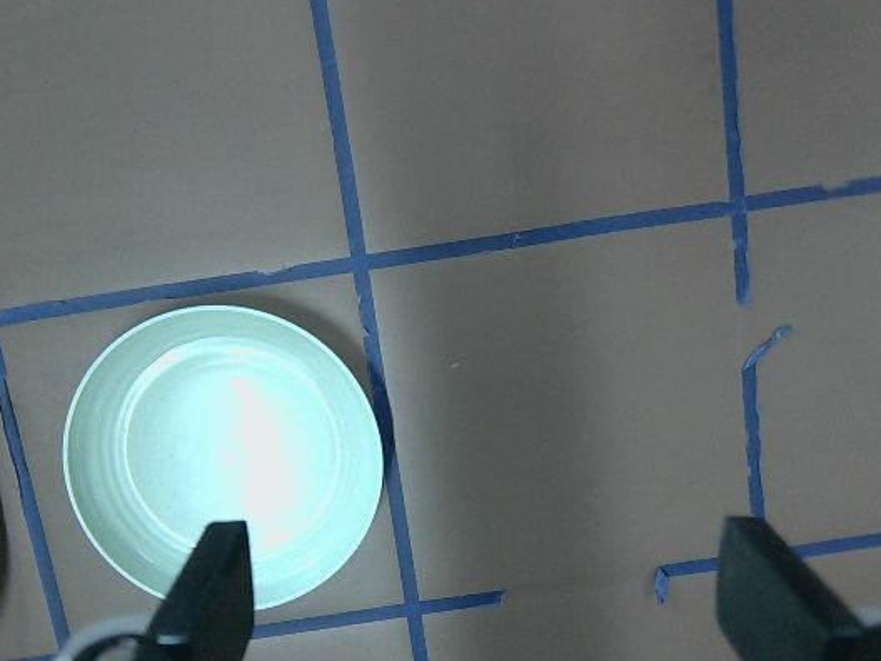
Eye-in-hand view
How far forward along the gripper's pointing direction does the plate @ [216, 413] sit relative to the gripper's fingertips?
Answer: 327 millimetres along the approach axis.
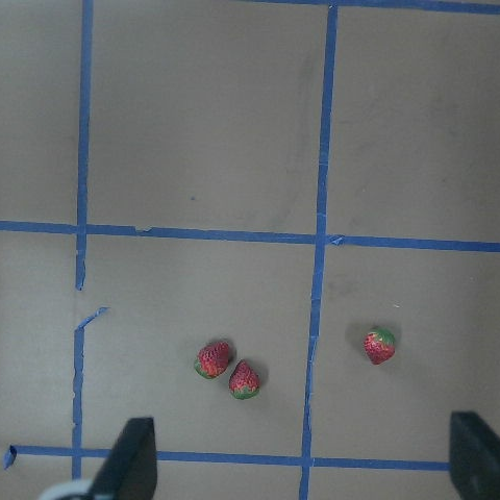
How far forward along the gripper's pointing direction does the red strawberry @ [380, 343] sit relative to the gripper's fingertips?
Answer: 315 millimetres along the approach axis.
